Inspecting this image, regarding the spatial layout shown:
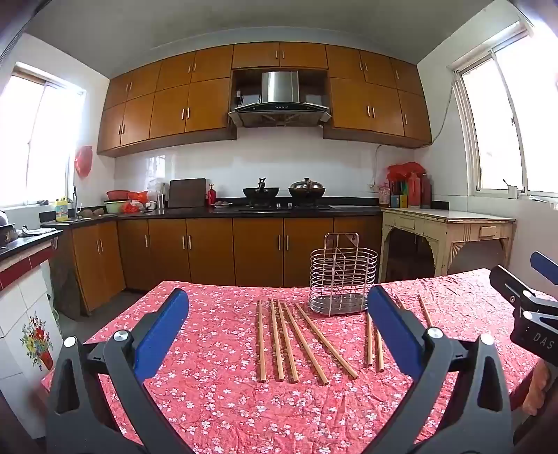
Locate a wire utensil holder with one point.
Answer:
(342,279)

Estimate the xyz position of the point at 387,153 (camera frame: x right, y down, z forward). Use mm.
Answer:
(1194, -807, 2053)

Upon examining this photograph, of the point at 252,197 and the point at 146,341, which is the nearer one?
the point at 146,341

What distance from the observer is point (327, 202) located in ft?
6.928

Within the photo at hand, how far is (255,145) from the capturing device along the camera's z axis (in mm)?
2043

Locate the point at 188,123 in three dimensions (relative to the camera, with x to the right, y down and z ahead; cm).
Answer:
(-80.9, -93.0, 164.8)

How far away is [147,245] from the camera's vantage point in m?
1.589

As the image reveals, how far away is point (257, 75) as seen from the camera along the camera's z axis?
1736mm

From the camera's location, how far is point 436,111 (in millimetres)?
1486

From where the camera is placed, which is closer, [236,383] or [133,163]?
[236,383]

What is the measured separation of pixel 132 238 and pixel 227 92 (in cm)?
153.8

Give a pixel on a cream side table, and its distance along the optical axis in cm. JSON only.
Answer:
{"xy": [450, 223], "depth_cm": 76.5}

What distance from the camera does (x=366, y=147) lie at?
2.046 meters

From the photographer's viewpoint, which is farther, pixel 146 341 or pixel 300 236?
pixel 300 236

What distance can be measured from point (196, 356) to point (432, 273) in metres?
1.466

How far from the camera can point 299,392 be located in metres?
0.222

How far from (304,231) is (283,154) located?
35.35 inches

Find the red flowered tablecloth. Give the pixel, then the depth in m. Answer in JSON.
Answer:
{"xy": [216, 394], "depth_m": 0.210}

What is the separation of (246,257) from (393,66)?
2.420 metres

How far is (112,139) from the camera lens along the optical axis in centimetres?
164.9

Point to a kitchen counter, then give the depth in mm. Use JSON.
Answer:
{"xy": [243, 209], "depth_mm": 1718}
